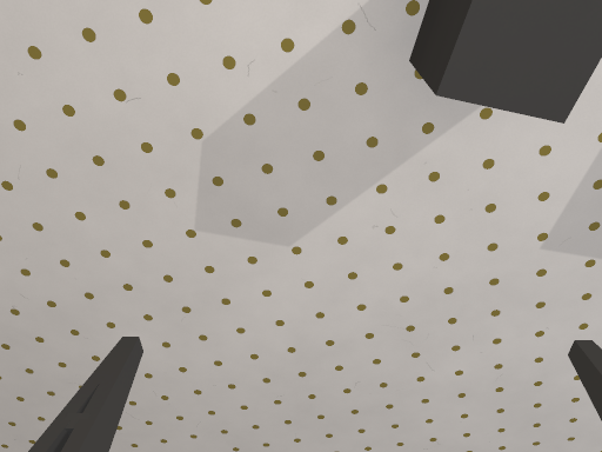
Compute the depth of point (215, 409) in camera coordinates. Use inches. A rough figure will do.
14 inches
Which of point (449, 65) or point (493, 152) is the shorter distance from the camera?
point (449, 65)
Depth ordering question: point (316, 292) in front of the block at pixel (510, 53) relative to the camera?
no
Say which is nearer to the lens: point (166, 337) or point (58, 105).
point (58, 105)
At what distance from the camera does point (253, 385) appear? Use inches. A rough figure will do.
13 inches
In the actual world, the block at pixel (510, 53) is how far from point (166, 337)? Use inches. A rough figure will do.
10 inches
